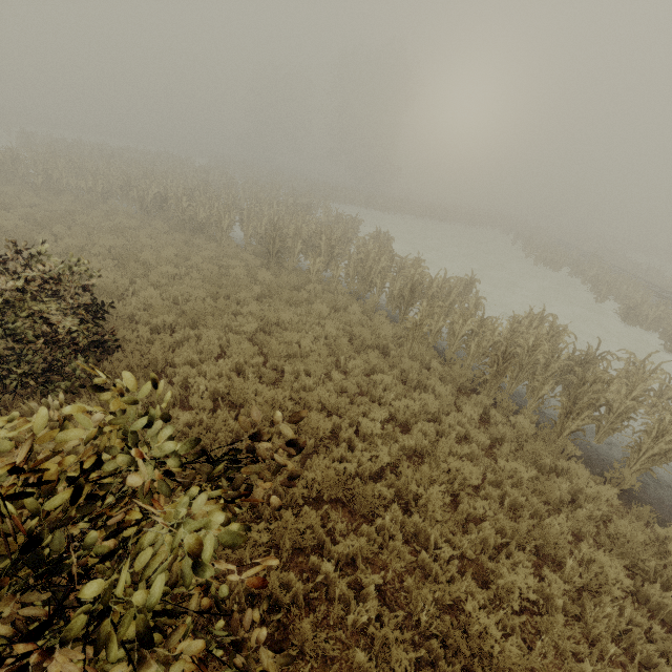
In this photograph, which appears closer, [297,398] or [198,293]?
[297,398]

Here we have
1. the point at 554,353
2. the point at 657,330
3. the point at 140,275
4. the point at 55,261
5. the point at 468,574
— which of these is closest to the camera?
the point at 468,574

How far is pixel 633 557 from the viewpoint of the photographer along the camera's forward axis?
5.32 m

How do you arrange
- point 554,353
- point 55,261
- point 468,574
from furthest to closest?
point 554,353 → point 55,261 → point 468,574

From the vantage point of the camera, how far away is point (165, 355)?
7.50 metres

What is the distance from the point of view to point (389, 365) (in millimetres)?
9477

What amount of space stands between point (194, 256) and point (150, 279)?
323 cm

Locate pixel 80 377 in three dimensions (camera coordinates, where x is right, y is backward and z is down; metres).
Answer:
(-4.70, -6.18, 0.76)

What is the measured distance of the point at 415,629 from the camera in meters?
4.14

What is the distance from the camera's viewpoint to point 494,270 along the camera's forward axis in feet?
80.5

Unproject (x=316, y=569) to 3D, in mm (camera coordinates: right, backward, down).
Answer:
(-262, -4531, 3151)

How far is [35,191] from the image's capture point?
17.0 meters

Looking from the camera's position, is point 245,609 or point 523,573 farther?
point 523,573

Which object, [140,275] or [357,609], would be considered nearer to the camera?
[357,609]

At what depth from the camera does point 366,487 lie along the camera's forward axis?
16.9 feet

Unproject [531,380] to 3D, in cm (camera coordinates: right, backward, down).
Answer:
(541, -929, 123)

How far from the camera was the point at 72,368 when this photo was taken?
5.66 meters

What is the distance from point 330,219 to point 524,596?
21.1 m

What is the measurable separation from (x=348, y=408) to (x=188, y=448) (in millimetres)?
5433

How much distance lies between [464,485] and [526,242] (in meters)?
33.3

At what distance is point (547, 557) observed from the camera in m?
5.31
